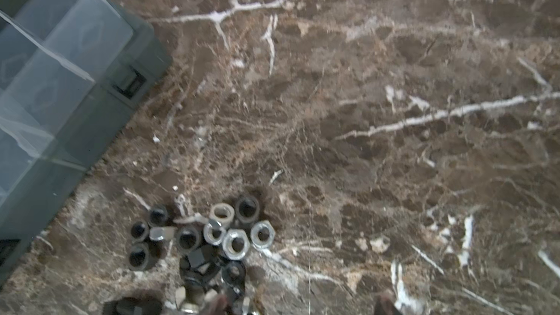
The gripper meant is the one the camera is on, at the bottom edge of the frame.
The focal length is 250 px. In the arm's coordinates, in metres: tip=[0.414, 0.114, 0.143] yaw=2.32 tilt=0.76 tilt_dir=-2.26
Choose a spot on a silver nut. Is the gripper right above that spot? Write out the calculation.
Silver nut: at (262, 230)
Going straight down, the gripper lands at: (318, 276)
Offset right in the picture ≈ -0.050 m
Offset up in the picture ≈ 0.036 m
Picture right, in the arm's axes = (cos(yaw), sin(yaw)) = (cos(2.32), sin(2.32)) = (-0.681, 0.732)
Picture up, in the arm's axes = (-sin(yaw), cos(yaw)) = (-0.732, -0.681)
Move = offset right × picture right + offset up × picture up = -0.050 × (-0.681, 0.732) + 0.036 × (-0.732, -0.681) = (0.008, -0.061) m
Target = tip + move = (0.414, 0.114) + (0.008, -0.061) = (0.422, 0.053) m
Distance to move = √(0.008² + (-0.061)²) = 0.062 m
Lined up (within 0.02 m)? 0.062 ≥ 0.02, so no
